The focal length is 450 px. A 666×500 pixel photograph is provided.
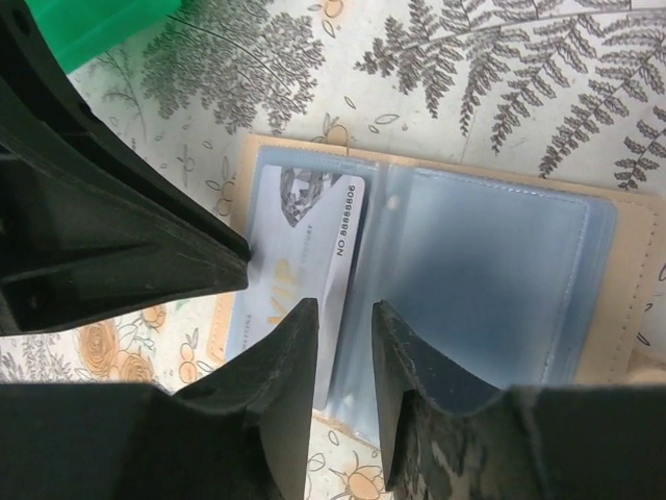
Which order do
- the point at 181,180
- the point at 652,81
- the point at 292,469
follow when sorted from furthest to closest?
the point at 181,180
the point at 652,81
the point at 292,469

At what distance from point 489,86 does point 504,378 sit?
0.094 meters

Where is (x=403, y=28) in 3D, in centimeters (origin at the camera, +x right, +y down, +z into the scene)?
(2.6, -8.0, 16.3)

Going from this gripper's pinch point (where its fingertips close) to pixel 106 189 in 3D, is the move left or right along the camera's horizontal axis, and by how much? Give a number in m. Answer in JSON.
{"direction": "left", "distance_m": 0.075}

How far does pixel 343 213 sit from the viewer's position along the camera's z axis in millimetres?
174

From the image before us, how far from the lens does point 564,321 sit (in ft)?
0.433

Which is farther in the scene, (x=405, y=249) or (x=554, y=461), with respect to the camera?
(x=405, y=249)

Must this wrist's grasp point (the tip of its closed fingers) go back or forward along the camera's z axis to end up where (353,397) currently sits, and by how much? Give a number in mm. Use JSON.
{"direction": "forward", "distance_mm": 22}

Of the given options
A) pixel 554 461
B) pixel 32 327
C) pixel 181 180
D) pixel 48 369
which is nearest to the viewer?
pixel 554 461

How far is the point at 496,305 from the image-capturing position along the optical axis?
0.469 ft

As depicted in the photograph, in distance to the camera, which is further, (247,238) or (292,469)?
(247,238)

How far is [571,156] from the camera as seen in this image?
13.2cm

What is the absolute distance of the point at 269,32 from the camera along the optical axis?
7.80 inches

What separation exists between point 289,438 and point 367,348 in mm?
86

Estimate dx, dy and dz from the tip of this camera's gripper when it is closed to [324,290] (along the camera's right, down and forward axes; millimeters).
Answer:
(-7, -4, 30)

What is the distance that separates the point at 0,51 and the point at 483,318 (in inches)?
6.90

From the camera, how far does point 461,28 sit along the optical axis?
15.1 centimetres

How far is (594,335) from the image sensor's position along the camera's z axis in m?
0.128

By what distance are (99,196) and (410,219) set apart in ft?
0.337

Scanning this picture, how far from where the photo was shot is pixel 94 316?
0.162 metres

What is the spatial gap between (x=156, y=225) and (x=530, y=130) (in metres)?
0.126

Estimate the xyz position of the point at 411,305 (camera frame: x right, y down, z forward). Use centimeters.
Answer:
(2.8, 2.0, 15.9)

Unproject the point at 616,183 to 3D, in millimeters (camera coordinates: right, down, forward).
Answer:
(81, -19, 126)

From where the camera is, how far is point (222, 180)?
0.212 meters

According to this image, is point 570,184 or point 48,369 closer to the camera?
point 570,184

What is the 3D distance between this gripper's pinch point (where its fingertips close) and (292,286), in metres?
0.043

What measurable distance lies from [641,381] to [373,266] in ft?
0.296
